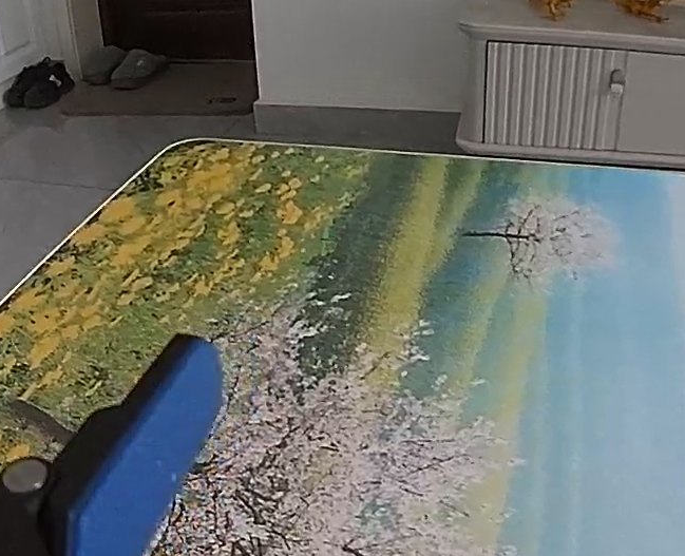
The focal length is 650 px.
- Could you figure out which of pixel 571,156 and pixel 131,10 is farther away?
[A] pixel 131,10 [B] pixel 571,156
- [A]
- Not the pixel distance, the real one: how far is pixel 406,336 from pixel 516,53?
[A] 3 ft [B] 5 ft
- [A]
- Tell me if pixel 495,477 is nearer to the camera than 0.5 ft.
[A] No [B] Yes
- [A]
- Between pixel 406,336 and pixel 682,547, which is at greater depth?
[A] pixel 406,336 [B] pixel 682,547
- [A]
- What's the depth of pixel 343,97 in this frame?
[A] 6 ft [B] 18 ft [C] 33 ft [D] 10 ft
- [A]
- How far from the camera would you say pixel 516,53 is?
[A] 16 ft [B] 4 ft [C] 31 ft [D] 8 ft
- [B]
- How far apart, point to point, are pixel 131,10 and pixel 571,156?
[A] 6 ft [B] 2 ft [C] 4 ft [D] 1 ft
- [A]
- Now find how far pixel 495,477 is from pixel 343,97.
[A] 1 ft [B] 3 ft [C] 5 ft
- [C]
